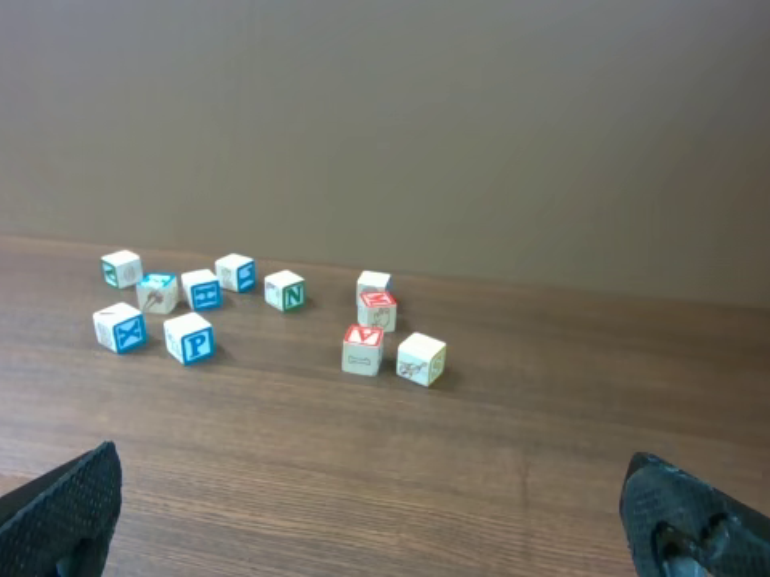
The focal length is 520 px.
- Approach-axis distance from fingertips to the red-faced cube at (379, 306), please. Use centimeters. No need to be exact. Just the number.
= 37
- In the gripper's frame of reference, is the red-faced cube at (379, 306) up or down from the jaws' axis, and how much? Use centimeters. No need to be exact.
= down: 15
